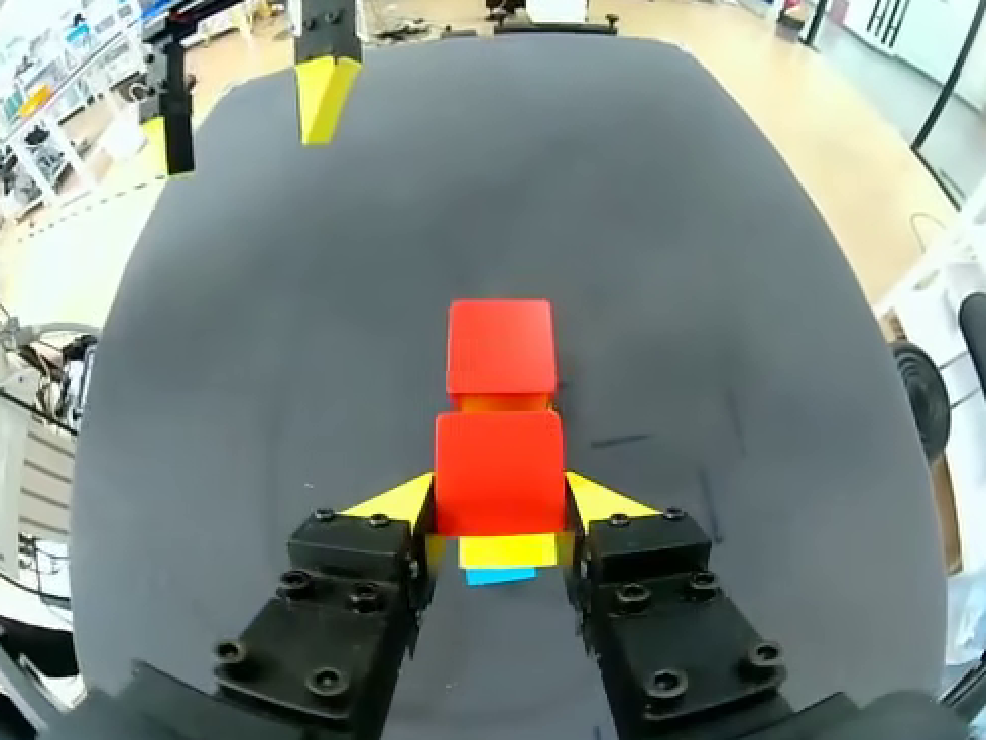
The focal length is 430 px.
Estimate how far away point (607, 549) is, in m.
0.071
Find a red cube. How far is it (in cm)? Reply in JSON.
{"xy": [499, 460], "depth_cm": 9.3}
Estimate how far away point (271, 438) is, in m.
0.218
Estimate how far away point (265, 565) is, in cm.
18.0
